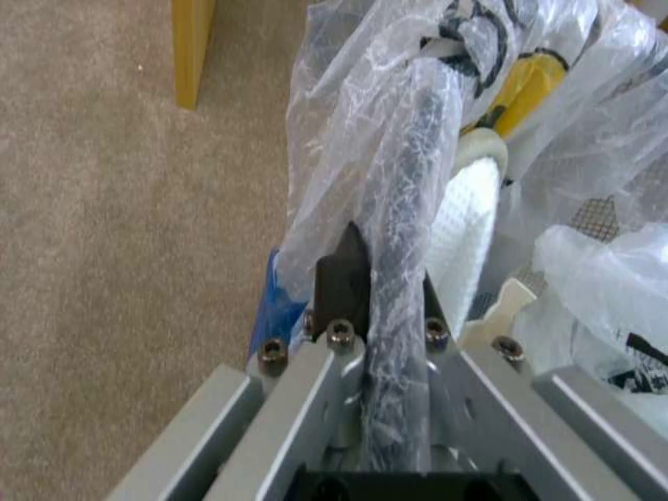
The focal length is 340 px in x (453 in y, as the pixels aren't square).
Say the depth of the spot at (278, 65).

21.9 inches

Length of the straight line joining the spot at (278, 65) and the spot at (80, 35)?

10.8 inches

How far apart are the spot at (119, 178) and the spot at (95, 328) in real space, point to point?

5.6 inches

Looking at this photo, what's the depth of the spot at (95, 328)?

13.5 inches

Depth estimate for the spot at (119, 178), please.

16.0 inches

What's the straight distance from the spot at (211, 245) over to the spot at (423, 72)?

14.4 inches

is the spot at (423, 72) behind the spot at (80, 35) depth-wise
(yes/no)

no

